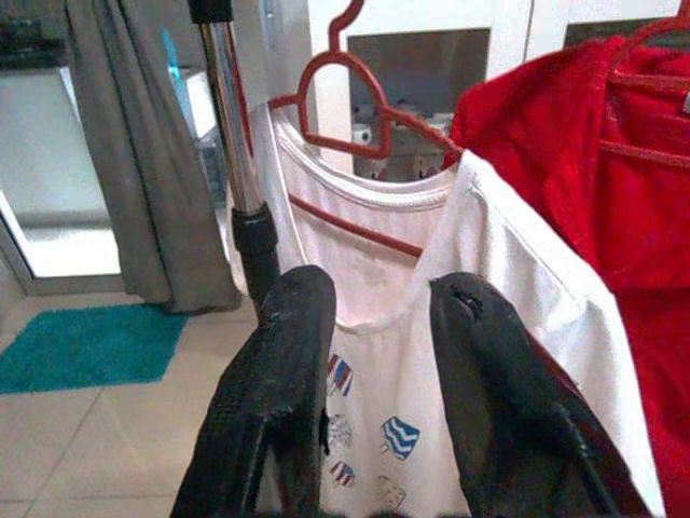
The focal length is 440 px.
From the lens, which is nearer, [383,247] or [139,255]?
[383,247]

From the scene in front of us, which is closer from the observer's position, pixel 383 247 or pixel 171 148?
pixel 383 247

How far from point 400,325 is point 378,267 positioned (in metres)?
0.046

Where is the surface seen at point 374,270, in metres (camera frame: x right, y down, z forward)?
(0.019, 0.007, 0.324)

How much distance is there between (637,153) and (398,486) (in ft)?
1.071

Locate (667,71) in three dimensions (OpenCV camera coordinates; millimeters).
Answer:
(214, -127, 290)

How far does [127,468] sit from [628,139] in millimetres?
1013

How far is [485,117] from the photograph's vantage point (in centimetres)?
39.4

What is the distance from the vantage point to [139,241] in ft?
3.745

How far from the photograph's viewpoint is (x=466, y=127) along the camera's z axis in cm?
41.4

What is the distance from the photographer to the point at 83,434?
3.136ft

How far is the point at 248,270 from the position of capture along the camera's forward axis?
1.125 ft

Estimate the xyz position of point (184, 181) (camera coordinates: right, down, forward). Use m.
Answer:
(-0.407, -0.198, 1.086)

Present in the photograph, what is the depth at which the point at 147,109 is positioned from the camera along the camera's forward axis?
95.8 centimetres

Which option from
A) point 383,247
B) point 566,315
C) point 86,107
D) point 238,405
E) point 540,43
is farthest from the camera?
point 86,107

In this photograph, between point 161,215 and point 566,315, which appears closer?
point 566,315

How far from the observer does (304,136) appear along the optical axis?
32.2 cm

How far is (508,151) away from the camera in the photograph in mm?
370

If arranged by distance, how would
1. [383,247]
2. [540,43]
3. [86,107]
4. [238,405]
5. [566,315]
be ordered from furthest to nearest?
[86,107]
[540,43]
[383,247]
[566,315]
[238,405]

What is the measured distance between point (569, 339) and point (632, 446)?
2.33 inches

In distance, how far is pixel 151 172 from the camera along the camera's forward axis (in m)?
1.039

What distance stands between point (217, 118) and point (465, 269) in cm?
18.5

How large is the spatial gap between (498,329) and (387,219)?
0.227 meters
